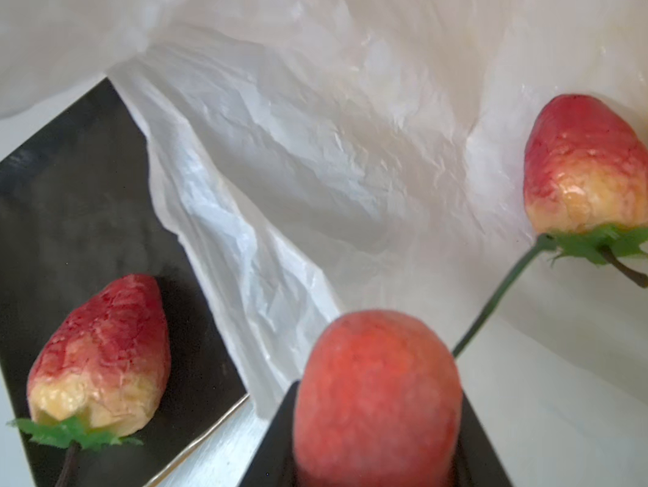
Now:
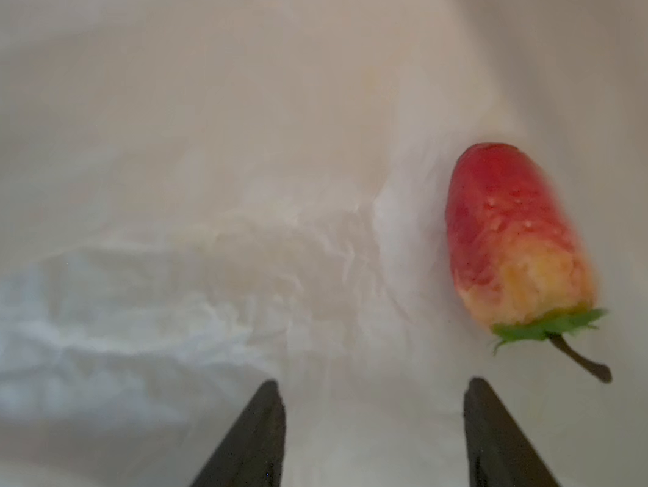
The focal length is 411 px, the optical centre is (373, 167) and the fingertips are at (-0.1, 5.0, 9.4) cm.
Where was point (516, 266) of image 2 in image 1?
[574, 182]
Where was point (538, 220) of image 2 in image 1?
[602, 150]
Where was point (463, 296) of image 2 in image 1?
[528, 210]
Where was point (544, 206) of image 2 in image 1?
[611, 142]
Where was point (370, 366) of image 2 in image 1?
[447, 252]
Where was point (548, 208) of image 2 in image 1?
[615, 143]
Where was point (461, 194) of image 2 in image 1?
[540, 130]
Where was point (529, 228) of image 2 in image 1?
[592, 155]
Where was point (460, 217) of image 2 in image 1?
[535, 147]
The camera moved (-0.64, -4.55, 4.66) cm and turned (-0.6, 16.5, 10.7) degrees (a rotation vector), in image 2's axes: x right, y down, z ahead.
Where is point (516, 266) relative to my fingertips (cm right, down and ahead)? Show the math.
Same point in image 1: (574, 182)
Lens distortion: small
Corrected for the turn = (574, 182) rotated by (0.6, -16.5, -10.7) degrees = (442, 153)
Disparity in y = 153 − 266 = -113 px
Pixels from centre = 153 − 167 = -14 px
Depth = (focal length × move down − pixels from centre × move ahead) ÷ disparity = (411 × (-4.55) − (-14) × 4.66) ÷ (-113) = (-1870.05 − (-65.24)) ÷ (-113) = -1804.81 ÷ (-113) = 16.0 cm
Right of the camera ≈ 5.5 cm
Down from the camera ≈ 3.6 cm
Offset = (right, down, depth) − fingertips = (5.5, 3.6, 16.0) − (-0.1, 5.0, 9.4) = (5.6, -1.4, 6.6) cm
Between the fingers? no
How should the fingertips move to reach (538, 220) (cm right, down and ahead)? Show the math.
Same point in image 1: (602, 150)
Lens distortion: small
Corrected for the turn = (602, 150) rotated by (0.6, -16.5, -10.7) degrees = (459, 120)
Disparity in y = 120 − 220 = -100 px
Pixels from centre = 120 − 167 = -47 px
Depth = (focal length × move down − pixels from centre × move ahead) ÷ disparity = (411 × (-4.55) − (-47) × 4.66) ÷ (-100) = (-1870.05 − (-219.02)) ÷ (-100) = -1651.03 ÷ (-100) = 16.5 cm
Right of the camera = (x − centre x) × depth ÷ focal length = (538 − 373) × 16.5 ÷ 411 = 6.6 cm
Down from the camera = (y − centre y) × depth ÷ focal length = (220 − 167) × 16.5 ÷ 411 = 2.1 cm
Offset = (right, down, depth) − fingertips = (6.6, 2.1, 16.5) − (-0.1, 5.0, 9.4) = (6.7, -2.9, 7.1) cm
Between the fingers? no
